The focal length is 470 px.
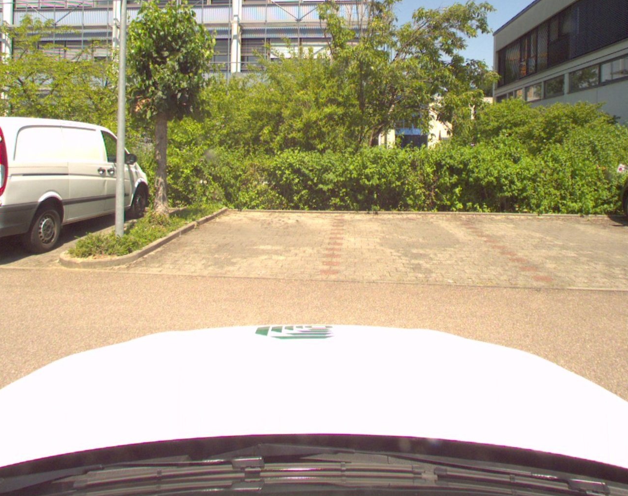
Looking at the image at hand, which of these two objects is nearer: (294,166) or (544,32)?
(294,166)

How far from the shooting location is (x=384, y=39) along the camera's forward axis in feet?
39.2

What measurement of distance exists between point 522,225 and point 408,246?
10.2 ft

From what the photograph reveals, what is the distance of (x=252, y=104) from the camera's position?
12.4m

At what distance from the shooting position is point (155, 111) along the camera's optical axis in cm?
753

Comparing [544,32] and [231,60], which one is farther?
[544,32]

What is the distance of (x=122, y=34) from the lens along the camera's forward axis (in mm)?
6012

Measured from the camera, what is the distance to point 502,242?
7.43 meters

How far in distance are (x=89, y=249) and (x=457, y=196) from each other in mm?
7501

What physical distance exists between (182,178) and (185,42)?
3.89m

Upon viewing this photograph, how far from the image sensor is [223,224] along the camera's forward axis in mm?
8917

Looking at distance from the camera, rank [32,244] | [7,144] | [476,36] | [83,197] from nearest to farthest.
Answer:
[7,144], [32,244], [83,197], [476,36]

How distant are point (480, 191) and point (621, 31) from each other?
1266cm

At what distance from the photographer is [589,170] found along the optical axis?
1031 cm

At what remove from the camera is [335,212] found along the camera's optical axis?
34.4 feet

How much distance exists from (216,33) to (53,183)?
369 cm

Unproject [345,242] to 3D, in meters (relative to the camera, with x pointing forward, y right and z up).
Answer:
(7.42, 0.46, 0.10)

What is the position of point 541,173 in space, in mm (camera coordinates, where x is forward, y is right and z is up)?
(10533, 4910, 1617)

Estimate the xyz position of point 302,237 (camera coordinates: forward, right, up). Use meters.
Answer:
(7.73, -0.20, 0.18)

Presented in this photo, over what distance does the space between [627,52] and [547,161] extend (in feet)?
34.8

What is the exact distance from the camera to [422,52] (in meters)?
13.5

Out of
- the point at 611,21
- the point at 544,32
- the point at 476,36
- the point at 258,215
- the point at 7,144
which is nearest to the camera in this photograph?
the point at 7,144

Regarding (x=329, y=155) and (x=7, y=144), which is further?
(x=329, y=155)
